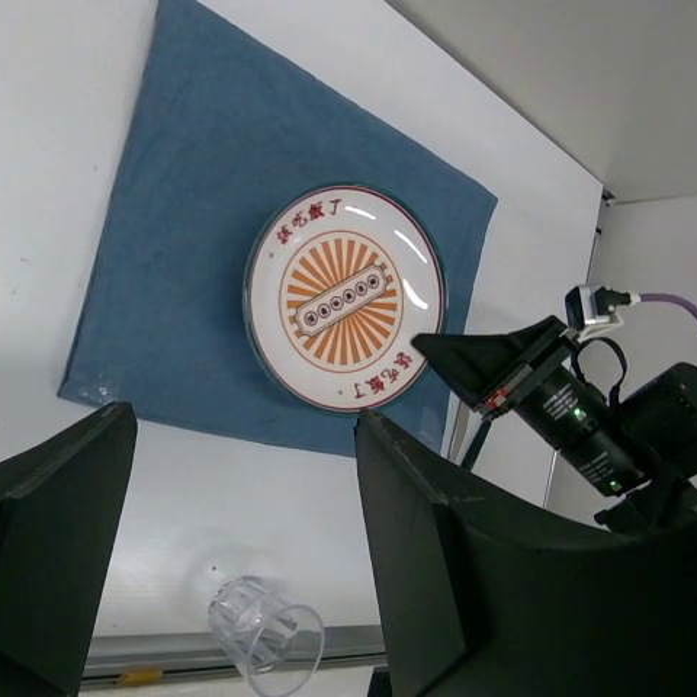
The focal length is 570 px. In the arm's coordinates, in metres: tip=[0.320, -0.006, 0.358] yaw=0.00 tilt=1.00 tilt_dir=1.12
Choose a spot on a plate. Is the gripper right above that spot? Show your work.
Plate: pixel (343, 276)
Spot straight below the gripper: (2, 362)
Offset right in the image ≈ 0.271 m
Offset up in the image ≈ 0.077 m
Image right, in the arm's axes = (cos(yaw), sin(yaw)) = (cos(0.00), sin(0.00)) = (1.000, 0.000)
Image up, in the arm's axes = (-sin(yaw), cos(yaw)) = (0.000, 1.000)
Move = offset right × image right + offset up × image up = 0.271 × (1.000, 0.000) + 0.077 × (0.000, 1.000) = (0.271, 0.077) m
New position = tip + move = (0.320, -0.006) + (0.271, 0.077) = (0.591, 0.071) m
Distance to move = √(0.271² + 0.077²) = 0.282 m
Lined up (within 0.02 m)? 0.282 ≥ 0.02, so no
